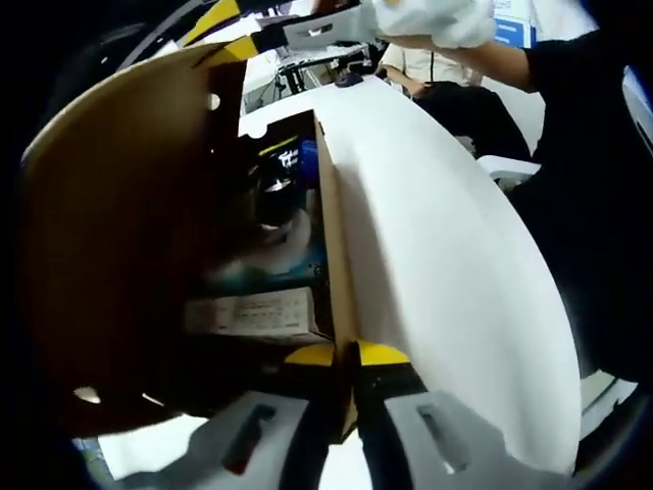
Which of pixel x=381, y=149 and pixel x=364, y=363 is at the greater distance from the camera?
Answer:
Pixel x=381, y=149.
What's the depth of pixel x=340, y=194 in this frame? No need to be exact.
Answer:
25 centimetres.
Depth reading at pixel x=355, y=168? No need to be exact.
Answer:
27 centimetres.
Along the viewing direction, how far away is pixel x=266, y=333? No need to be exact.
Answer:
12 centimetres.
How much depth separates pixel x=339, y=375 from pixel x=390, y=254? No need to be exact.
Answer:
11 centimetres.
